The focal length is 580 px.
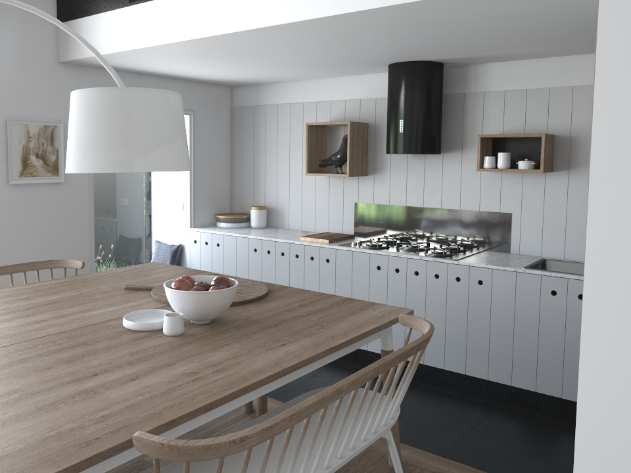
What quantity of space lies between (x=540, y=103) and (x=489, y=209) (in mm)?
841

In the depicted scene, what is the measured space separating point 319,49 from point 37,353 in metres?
2.57

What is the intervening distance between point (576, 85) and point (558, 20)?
118cm

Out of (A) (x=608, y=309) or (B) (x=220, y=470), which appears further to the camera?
(B) (x=220, y=470)

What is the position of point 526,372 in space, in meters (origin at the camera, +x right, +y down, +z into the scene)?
(1.34, 0.86, 3.82)

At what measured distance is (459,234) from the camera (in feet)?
15.0

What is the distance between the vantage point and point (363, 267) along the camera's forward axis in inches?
175

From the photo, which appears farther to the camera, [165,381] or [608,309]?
[165,381]

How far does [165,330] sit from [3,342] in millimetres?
596

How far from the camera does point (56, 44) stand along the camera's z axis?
13.9 feet

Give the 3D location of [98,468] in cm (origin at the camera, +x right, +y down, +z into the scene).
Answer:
(-55, 59, 148)

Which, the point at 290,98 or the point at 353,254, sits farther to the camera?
the point at 290,98

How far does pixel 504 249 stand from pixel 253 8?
255 cm

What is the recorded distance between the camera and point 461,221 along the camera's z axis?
14.9 feet

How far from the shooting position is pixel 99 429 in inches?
59.3

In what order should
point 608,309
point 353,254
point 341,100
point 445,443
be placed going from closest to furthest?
point 608,309, point 445,443, point 353,254, point 341,100

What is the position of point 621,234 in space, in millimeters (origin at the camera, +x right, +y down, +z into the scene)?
(313, -2, 612)

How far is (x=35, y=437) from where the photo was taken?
145cm

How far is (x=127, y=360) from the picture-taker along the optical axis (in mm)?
2001

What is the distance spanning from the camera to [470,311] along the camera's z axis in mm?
3993

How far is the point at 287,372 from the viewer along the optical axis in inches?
77.8

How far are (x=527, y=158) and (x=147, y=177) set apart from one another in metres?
3.58

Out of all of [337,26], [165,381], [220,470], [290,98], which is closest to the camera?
[220,470]
